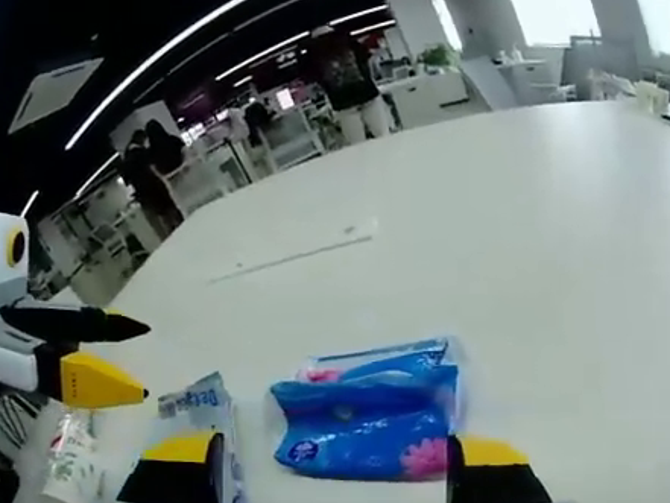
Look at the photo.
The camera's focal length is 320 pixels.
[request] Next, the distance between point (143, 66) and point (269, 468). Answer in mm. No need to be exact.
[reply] 4973mm.
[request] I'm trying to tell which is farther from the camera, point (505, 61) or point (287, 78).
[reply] Point (287, 78).
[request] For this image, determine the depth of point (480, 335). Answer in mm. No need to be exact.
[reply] 240mm.
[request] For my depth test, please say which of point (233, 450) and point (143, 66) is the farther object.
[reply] Point (143, 66).
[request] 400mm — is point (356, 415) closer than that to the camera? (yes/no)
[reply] Yes.
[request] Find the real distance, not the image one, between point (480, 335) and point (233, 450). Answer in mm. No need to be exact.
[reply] 229mm.
